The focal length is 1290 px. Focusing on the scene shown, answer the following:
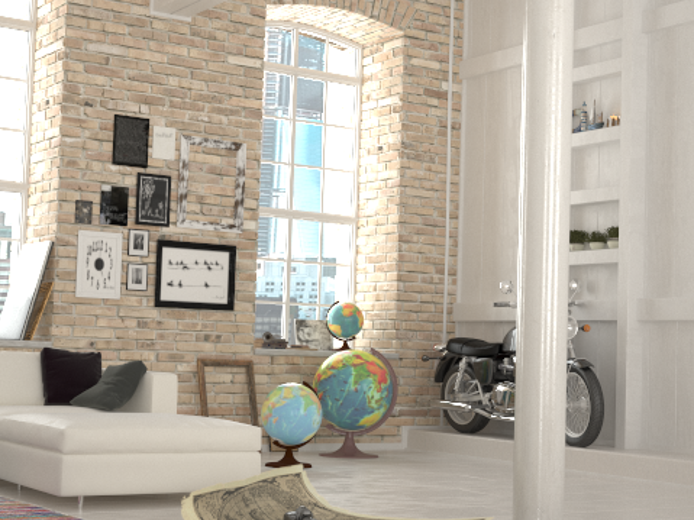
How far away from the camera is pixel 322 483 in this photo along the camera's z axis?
8.21m

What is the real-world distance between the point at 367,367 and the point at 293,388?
118 cm

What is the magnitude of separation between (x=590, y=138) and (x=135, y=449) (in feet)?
17.3

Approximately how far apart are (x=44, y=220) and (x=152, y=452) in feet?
12.4

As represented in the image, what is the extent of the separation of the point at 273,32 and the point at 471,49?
6.04 ft

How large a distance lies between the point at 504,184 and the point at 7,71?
4.35 metres

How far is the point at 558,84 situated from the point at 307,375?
5274mm

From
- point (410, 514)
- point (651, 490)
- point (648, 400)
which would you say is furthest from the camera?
point (648, 400)

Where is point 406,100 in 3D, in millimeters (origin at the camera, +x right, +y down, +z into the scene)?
(529, -1428, 11612)

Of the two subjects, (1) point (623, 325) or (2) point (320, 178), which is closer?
(1) point (623, 325)

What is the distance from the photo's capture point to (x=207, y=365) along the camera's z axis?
1036 centimetres

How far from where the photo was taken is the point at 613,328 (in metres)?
10.2

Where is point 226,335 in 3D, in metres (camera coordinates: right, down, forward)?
(-0.98, 0.61, 10.49)

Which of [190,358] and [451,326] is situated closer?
[190,358]

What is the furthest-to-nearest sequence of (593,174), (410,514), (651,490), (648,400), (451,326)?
(451,326) > (593,174) > (648,400) > (651,490) > (410,514)

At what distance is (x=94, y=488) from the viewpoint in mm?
6437

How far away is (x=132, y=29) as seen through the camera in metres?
10.1

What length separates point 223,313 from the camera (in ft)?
34.4

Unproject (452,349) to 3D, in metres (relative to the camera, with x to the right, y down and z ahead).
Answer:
(0.90, 0.77, 11.07)

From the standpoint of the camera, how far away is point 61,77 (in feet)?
32.3

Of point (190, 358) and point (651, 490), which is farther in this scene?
point (190, 358)

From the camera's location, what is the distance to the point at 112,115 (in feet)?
32.9

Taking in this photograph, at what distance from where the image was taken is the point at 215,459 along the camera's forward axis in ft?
22.4
